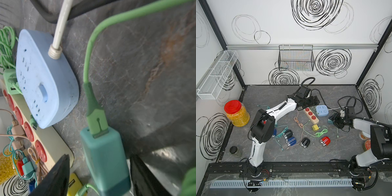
what depth is the power strip at <51, 141> at
Give it in centimeters. Return JSON.
=> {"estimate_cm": 18.0}
Which sits further from the lens, point <151, 175> or point <96, 82>? Return JSON.
=> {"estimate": "point <96, 82>"}
From the camera, how far is point <136, 46> in centimeters? Return JSON.
=> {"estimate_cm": 7.6}
Taking 20 cm as the threshold, is point <131, 104> beyond it from the camera? Return JSON.
=> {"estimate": false}
